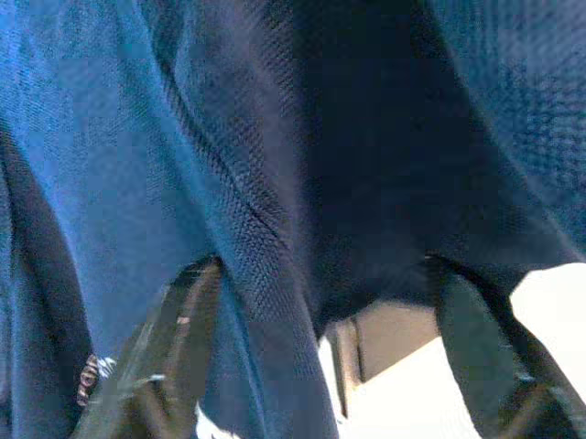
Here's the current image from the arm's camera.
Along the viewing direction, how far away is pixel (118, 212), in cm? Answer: 11.5cm
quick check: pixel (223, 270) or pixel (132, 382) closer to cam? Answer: Pixel (132, 382)
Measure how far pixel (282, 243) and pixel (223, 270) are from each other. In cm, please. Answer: 1.7cm
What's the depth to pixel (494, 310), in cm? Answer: 7.7cm
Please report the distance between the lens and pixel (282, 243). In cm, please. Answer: 10.1cm
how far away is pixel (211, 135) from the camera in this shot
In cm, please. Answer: 8.2cm
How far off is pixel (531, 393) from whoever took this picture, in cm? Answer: 6.6cm
